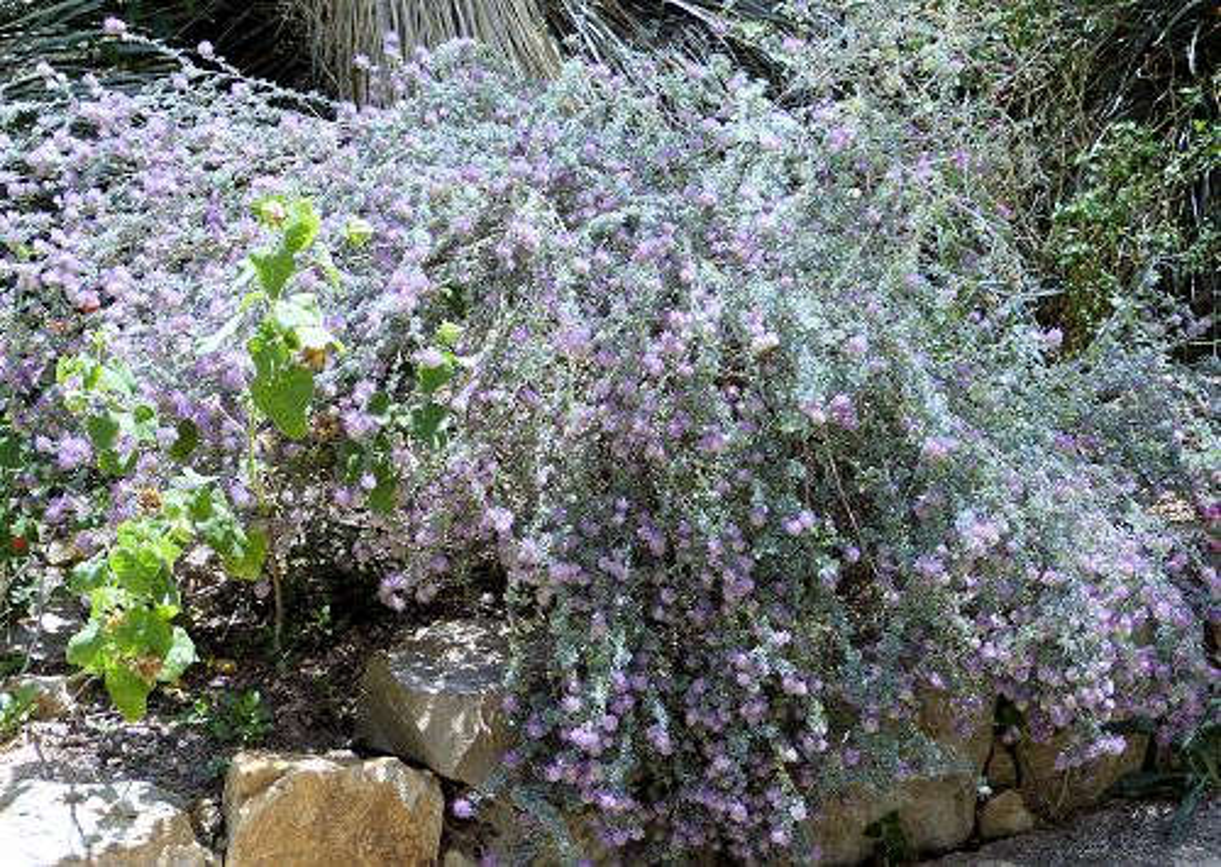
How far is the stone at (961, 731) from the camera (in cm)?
341.8
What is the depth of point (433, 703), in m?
3.082
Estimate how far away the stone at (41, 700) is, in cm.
309.8
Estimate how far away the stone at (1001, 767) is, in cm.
367.4
